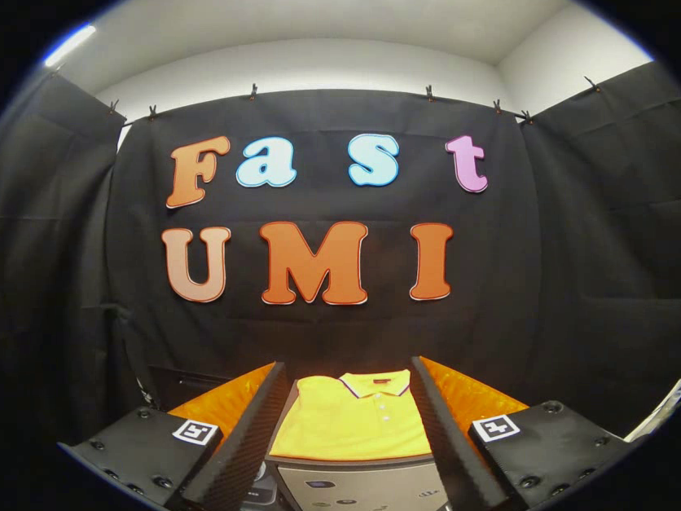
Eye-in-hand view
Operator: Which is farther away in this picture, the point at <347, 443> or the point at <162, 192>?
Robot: The point at <162, 192> is farther.
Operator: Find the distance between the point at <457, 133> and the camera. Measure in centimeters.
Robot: 100.5 cm from the camera.
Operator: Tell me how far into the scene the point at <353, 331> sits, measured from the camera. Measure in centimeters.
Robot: About 93.1 cm from the camera.
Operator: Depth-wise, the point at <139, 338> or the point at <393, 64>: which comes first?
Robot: The closer one is the point at <139, 338>.
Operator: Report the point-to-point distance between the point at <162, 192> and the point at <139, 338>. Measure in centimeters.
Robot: Roughly 73.1 cm.
